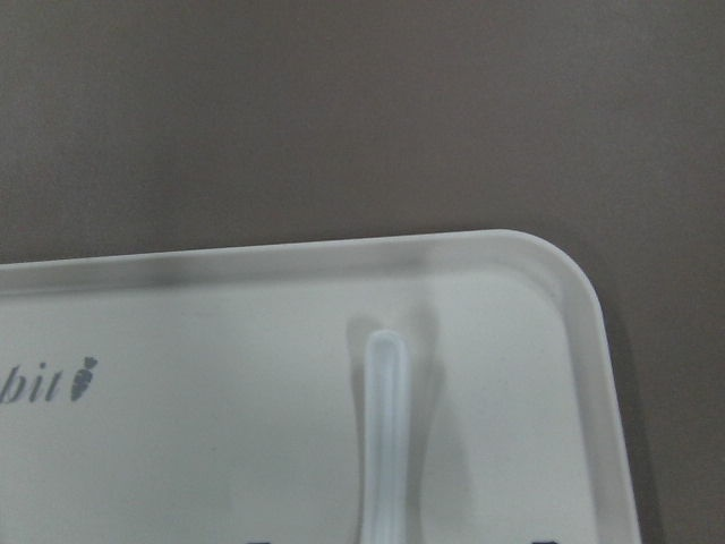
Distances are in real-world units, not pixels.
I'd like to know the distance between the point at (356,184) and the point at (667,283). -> 12.5 cm.
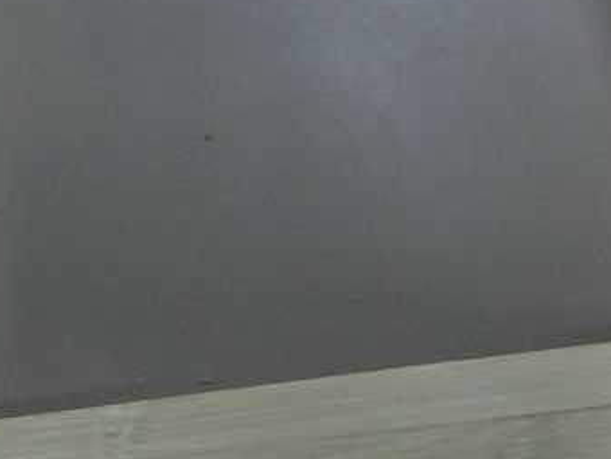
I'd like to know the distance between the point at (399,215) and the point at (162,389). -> 11.0 cm.
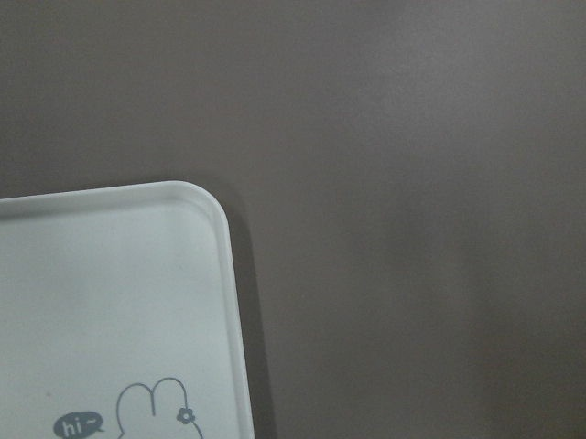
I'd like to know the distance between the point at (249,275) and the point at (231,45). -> 16.5 cm.
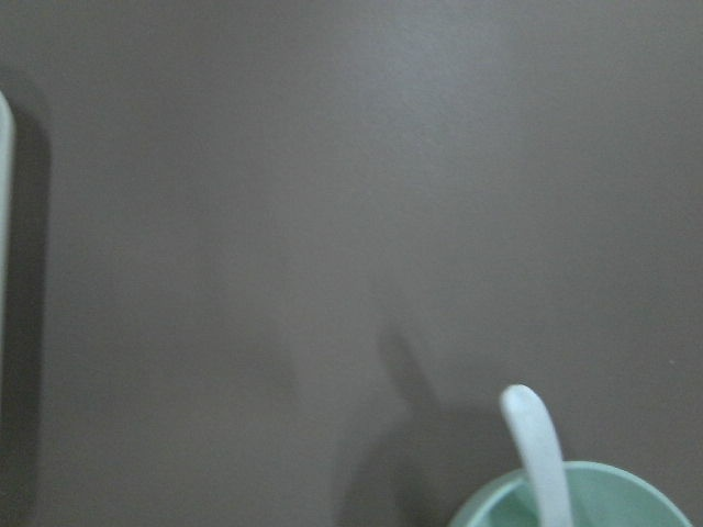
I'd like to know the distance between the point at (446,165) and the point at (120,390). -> 21.1 cm.
